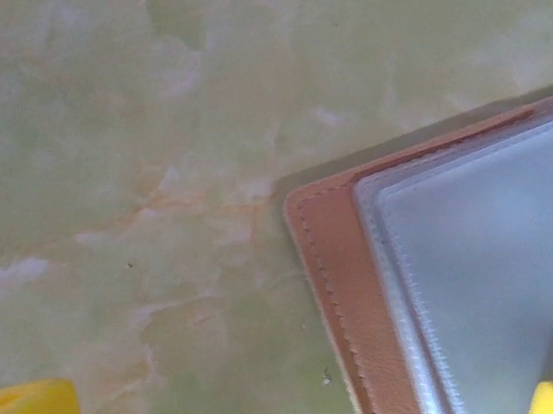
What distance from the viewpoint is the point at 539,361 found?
102 millimetres

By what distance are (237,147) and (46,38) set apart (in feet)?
0.174

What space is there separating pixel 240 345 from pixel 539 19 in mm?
103

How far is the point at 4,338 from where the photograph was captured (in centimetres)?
11.2

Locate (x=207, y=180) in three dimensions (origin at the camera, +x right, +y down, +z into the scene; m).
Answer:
(-0.016, -0.006, 0.109)

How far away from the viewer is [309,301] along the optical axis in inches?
4.19

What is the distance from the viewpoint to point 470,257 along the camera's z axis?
0.104 m

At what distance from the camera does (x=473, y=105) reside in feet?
0.343

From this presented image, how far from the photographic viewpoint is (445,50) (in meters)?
0.105

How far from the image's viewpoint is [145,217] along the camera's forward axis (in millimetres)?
110

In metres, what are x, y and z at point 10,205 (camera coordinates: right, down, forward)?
(-0.064, 0.000, 0.113)

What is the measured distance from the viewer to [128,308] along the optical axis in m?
0.110

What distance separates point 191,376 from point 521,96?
4.02 inches

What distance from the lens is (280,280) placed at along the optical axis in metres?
0.107

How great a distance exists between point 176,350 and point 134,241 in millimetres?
28

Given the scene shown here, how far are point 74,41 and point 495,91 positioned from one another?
10.0 cm

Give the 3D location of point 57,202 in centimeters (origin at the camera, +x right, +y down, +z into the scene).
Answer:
(-5.3, -0.1, 11.2)
